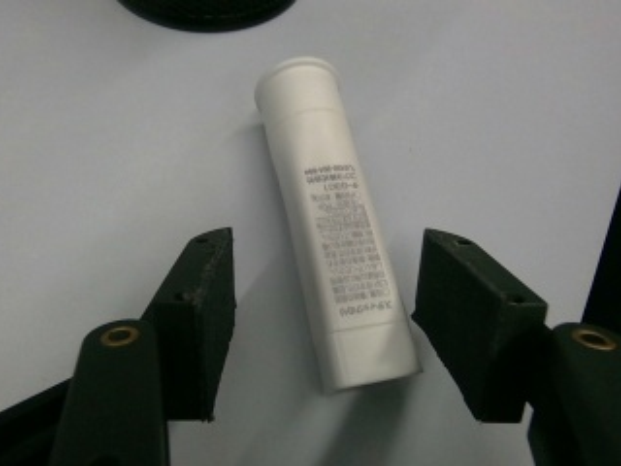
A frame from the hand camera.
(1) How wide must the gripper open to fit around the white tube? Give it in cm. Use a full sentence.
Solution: The breadth of the white tube is about 2.1 cm.
